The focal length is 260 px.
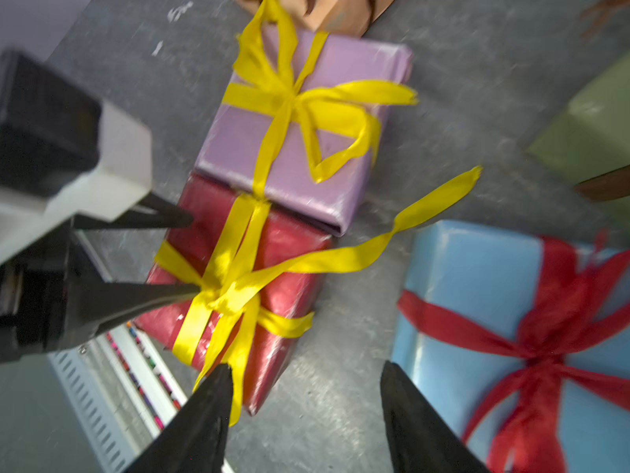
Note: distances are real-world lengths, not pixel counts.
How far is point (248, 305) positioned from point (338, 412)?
0.140 meters

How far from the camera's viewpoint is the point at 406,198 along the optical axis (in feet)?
0.860

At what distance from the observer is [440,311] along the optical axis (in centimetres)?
17.5

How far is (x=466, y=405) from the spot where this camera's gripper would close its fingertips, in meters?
0.128

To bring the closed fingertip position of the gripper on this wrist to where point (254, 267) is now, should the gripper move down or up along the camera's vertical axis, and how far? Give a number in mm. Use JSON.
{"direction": "up", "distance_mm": 26}

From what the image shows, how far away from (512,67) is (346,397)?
33.1cm

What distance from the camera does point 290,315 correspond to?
201 millimetres

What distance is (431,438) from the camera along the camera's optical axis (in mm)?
65

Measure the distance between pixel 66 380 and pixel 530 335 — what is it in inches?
18.86

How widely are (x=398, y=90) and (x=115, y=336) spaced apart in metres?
0.391

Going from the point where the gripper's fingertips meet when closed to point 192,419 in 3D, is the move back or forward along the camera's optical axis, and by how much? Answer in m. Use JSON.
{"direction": "back", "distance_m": 0.029}

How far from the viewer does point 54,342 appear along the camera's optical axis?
12.0cm

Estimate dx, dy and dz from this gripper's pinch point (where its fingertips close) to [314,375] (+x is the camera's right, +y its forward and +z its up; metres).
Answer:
(0.003, 0.167, -0.079)

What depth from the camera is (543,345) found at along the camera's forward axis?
0.161m

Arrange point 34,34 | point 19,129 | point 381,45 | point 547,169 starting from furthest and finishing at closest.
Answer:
1. point 34,34
2. point 547,169
3. point 381,45
4. point 19,129

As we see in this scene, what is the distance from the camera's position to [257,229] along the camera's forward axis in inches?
8.10

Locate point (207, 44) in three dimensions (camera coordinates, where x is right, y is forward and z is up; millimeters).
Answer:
(-138, 326, 228)

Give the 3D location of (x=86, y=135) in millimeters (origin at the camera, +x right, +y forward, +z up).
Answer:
(-67, 74, 28)

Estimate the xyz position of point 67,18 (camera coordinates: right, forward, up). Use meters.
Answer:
(-0.397, 0.397, 0.324)

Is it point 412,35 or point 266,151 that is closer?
point 266,151

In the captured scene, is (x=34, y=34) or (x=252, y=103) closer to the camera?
(x=252, y=103)

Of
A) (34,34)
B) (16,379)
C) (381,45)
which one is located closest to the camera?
(381,45)

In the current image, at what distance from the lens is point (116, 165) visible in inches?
3.19

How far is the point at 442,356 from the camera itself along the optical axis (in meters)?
0.173

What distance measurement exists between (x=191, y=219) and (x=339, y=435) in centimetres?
22.8

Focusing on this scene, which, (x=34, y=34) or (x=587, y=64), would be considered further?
(x=34, y=34)

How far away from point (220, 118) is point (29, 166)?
17.0 cm
